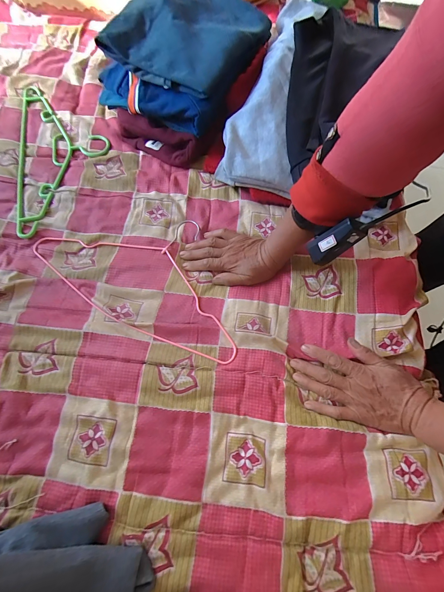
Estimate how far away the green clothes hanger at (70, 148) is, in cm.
52.1
